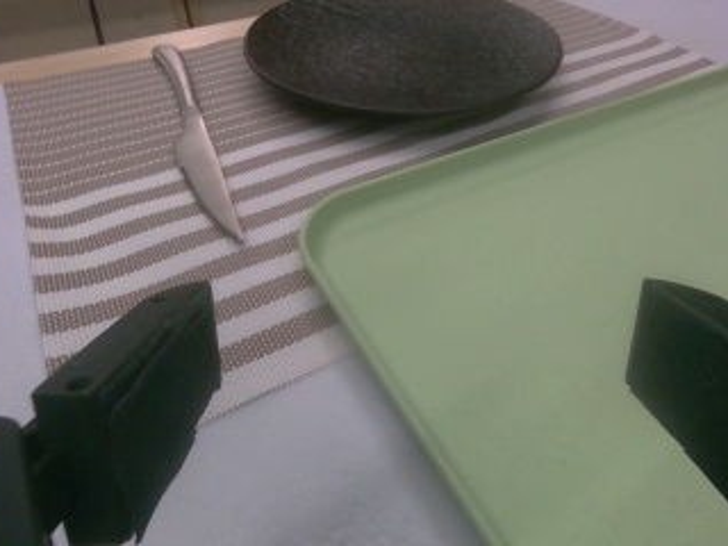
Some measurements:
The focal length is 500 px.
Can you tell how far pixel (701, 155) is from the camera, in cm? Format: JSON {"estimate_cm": 28.1}
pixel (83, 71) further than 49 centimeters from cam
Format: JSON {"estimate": false}
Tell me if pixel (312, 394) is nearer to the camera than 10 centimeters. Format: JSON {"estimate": false}
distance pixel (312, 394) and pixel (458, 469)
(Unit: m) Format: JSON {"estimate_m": 0.055}
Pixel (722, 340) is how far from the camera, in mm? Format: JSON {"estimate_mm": 73}
